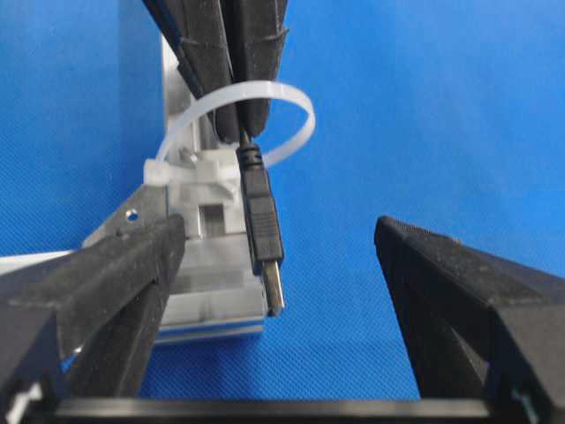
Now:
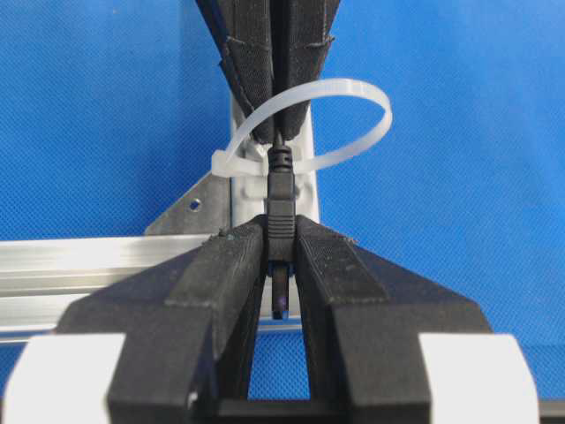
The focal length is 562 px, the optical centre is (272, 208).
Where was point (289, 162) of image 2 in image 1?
moved
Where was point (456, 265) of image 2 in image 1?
hidden
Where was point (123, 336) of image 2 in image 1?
out of view
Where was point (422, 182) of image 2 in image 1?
[364, 182]
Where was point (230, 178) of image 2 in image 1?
[166, 187]
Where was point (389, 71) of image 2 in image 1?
[329, 75]
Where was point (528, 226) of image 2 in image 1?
[470, 220]
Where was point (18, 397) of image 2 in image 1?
out of view
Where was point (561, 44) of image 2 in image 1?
[498, 41]
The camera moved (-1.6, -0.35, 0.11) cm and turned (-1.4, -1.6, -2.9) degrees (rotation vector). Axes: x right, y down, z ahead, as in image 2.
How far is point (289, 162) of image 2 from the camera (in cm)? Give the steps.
Same point in image 1: it moved, so can't triangulate
Estimated depth ≈ 16.1 cm
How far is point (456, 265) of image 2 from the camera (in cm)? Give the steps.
Same point in image 1: hidden, so can't triangulate
Estimated depth ≈ 21.4 cm
